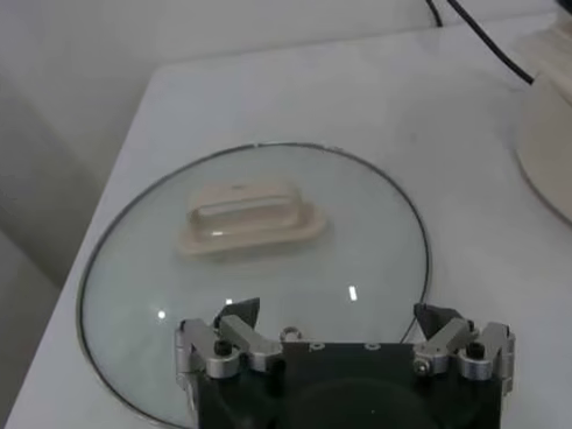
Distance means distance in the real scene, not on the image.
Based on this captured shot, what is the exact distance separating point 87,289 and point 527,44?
36.7cm

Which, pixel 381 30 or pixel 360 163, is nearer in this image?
pixel 360 163

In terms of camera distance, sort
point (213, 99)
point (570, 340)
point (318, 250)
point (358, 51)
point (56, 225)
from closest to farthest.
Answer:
point (570, 340) < point (318, 250) < point (213, 99) < point (358, 51) < point (56, 225)

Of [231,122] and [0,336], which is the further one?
[0,336]

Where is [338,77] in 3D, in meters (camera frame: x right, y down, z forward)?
(0.070, -0.179, 0.503)

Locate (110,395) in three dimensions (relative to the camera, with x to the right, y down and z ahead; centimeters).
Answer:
(-11.0, 11.3, 24.6)

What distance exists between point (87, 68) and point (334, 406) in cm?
61.1

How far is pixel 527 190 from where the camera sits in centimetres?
31.8

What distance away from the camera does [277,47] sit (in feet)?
1.913

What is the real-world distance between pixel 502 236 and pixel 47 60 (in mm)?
620

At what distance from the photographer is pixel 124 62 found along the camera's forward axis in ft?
1.892

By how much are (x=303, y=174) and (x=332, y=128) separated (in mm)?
85

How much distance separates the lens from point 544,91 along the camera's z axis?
0.946ft

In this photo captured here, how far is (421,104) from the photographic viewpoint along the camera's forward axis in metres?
0.436

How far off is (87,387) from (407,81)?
455 mm

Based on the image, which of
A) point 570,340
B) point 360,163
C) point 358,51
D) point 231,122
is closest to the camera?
point 570,340

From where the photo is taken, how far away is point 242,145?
0.425 metres

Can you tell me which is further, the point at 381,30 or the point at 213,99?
the point at 381,30

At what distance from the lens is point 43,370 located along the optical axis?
267 millimetres

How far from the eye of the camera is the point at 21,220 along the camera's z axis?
0.737 m

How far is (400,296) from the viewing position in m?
0.262

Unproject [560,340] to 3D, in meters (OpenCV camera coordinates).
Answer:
(0.171, 0.078, 0.223)

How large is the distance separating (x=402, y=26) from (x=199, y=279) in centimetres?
49.8
